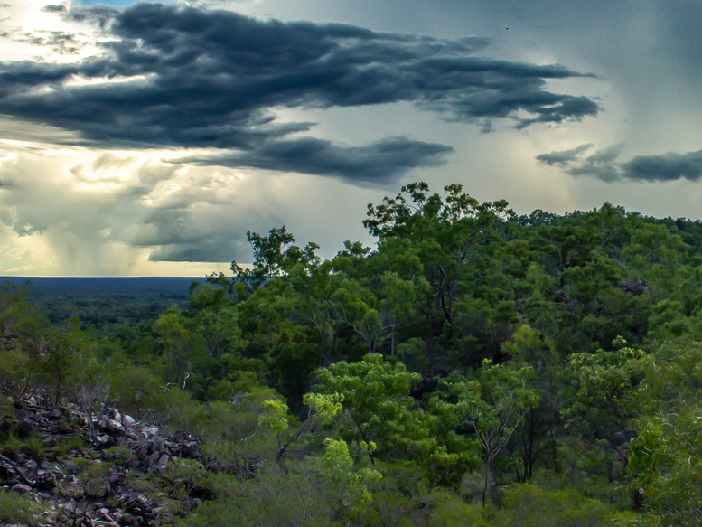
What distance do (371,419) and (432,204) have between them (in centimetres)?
3282

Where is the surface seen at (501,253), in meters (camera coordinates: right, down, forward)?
(13.61, -0.84, 61.78)

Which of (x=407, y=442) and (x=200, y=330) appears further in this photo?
(x=200, y=330)

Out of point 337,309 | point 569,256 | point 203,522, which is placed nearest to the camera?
point 203,522

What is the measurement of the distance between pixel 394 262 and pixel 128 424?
92.4 ft

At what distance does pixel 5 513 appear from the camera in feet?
67.9

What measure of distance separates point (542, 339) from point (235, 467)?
797 inches

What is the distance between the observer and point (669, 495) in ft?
37.9

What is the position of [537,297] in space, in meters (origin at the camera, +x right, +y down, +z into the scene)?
(13.54, 2.53, 49.56)

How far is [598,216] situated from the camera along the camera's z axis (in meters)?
62.6

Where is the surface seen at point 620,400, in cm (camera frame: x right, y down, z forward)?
(988, 507, 2452)

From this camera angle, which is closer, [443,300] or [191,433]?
[191,433]

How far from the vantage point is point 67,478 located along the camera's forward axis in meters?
25.6

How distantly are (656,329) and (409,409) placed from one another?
1373cm

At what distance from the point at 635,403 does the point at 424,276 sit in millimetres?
36069

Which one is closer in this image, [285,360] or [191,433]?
[191,433]

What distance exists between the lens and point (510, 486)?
23298 millimetres

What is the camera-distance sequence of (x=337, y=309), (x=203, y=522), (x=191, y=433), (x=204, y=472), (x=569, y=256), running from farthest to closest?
(x=569, y=256), (x=337, y=309), (x=191, y=433), (x=204, y=472), (x=203, y=522)

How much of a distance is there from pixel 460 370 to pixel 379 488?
2181 centimetres

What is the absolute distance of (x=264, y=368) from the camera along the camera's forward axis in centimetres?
5146

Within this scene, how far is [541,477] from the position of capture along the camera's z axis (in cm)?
3017

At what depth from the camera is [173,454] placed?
30.6 meters

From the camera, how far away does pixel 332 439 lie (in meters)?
25.4
